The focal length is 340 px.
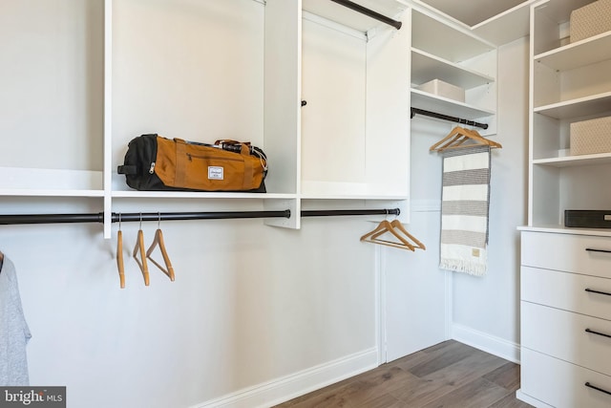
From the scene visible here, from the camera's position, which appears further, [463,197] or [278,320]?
[463,197]

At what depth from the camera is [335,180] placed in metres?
2.09

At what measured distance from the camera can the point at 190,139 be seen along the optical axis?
5.32 ft

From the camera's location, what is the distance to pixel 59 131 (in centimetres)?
134

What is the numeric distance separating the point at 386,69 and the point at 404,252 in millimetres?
1235

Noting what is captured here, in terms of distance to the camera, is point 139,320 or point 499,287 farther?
point 499,287

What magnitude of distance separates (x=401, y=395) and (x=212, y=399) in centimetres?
107

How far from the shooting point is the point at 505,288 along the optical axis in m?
2.44

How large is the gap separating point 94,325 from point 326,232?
1.25 meters

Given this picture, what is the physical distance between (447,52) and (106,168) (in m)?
2.37

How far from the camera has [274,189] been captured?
1.76 meters

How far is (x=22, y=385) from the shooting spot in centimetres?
111

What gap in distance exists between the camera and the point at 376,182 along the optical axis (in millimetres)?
2115

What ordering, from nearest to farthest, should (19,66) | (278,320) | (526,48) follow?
(19,66) → (278,320) → (526,48)

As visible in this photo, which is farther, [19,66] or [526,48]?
[526,48]

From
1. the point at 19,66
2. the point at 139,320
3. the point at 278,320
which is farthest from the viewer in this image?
the point at 278,320

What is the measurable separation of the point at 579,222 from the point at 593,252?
8.4 inches

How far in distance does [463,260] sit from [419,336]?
2.21ft

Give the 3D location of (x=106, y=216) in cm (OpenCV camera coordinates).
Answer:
(-71, 4, 121)

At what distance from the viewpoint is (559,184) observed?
214 cm

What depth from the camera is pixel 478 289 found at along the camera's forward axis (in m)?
2.60

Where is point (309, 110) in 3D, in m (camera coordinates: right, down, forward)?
(0.03, -0.55, 1.99)

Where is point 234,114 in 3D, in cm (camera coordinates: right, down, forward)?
(-36, -46, 174)
